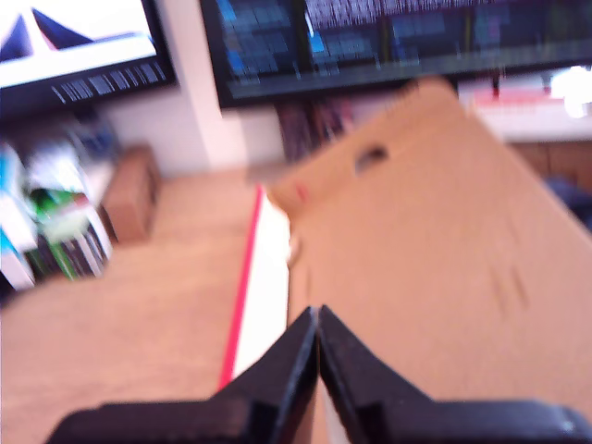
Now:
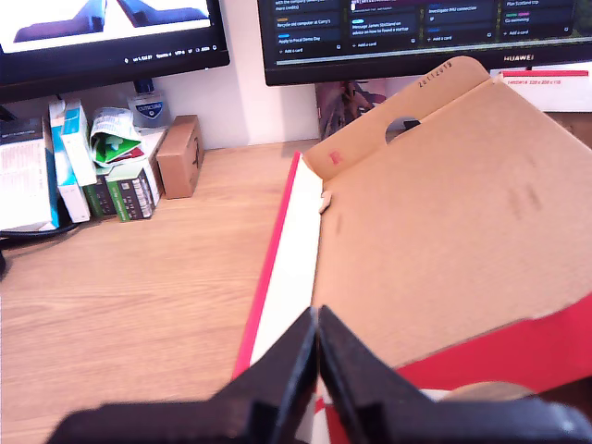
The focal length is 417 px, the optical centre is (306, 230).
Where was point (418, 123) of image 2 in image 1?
[389, 158]
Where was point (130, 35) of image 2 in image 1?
[61, 70]
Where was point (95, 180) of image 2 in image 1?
[35, 245]
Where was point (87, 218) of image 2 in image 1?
[31, 285]
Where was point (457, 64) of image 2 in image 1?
[427, 96]
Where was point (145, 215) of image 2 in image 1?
[96, 274]
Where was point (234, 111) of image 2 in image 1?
[190, 135]
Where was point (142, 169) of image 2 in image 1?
[89, 224]
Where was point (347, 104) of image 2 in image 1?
[312, 123]
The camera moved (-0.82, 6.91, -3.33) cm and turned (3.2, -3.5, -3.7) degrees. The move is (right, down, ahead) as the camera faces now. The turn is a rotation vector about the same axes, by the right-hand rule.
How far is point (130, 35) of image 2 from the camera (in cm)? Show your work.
In image 1: (61, 70)
Lens distortion: small
Without the rotation = (61, 70) rotated by (-3.2, 3.5, 3.7) degrees = (108, 87)
Parallax in y = 87 − 35 = 52 px
Pixels from centre = 87 − 230 = -143 px
Depth = (focal length × move down − pixels from centre × move ahead) / parallax = (417 × 6.91 − (-143) × (-3.33)) / 52 = (2881.47 − 476.19) / 52 = 2405.28 / 52 = 46.3 cm
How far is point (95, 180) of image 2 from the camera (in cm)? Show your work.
In image 1: (35, 245)
Lens distortion: small
Without the rotation = (35, 245) rotated by (-3.2, 3.5, 3.7) degrees = (68, 251)
Parallax in y = 251 − 180 = 71 px
Pixels from centre = 251 − 230 = 21 px
Depth = (focal length × move down − pixels from centre × move ahead) / parallax = (417 × 6.91 − 21 × (-3.33)) / 71 = (2881.47 − (-69.93)) / 71 = 2951.4 / 71 = 41.6 cm
